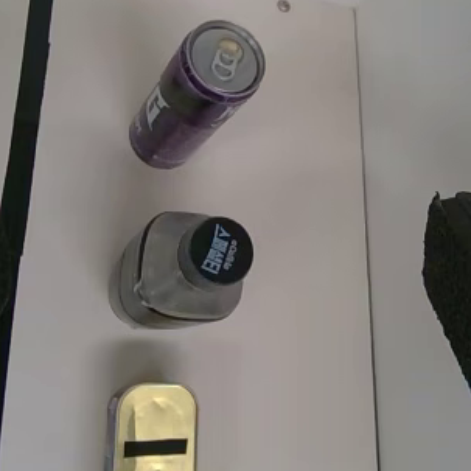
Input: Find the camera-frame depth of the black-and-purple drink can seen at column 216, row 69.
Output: 38.9 cm.
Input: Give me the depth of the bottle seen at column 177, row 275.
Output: 35.0 cm.
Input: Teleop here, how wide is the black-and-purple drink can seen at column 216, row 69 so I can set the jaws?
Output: 5.2 cm.
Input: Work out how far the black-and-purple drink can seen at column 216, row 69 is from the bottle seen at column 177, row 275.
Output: 13.2 cm.
